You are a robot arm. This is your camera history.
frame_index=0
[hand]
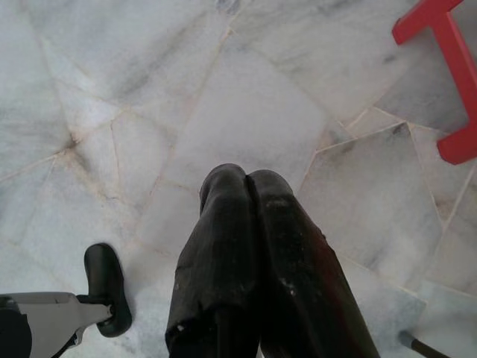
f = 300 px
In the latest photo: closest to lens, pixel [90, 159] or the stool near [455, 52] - The stool near [455, 52]
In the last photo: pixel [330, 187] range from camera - 666 millimeters
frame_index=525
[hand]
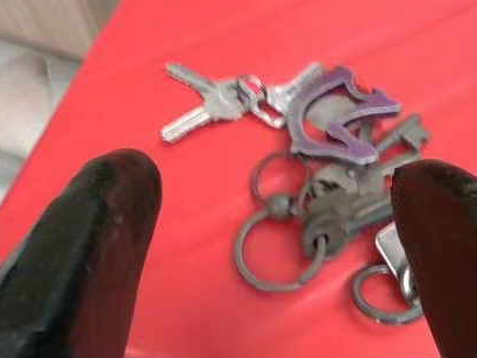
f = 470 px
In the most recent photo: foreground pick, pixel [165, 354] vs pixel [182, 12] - Pixel [165, 354]
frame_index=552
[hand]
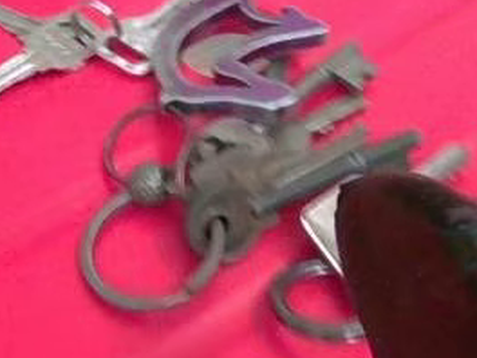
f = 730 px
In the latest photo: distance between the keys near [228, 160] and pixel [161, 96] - 28 millimeters
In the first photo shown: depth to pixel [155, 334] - 641 millimeters
